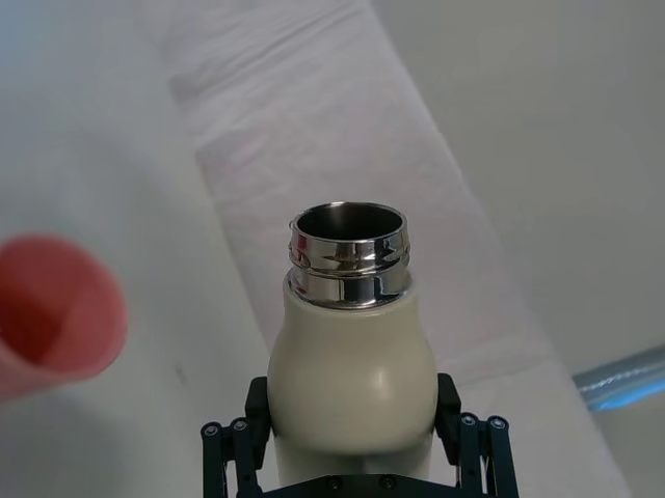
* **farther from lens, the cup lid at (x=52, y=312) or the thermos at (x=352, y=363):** cup lid
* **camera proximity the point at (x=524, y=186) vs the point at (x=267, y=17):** point at (x=267, y=17)
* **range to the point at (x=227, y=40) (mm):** 636
